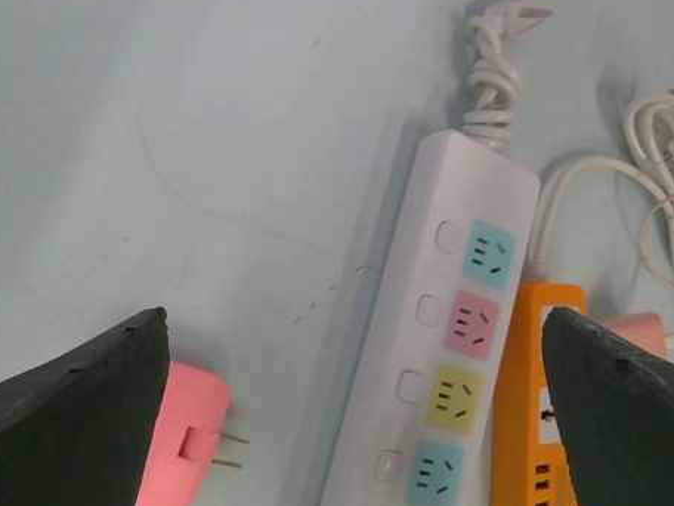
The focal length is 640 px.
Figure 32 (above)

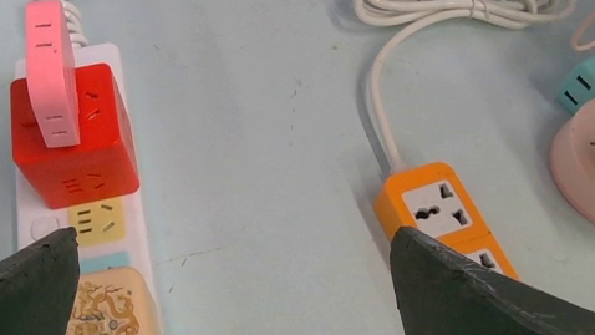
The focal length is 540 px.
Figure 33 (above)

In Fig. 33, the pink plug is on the left.
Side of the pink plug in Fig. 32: left.
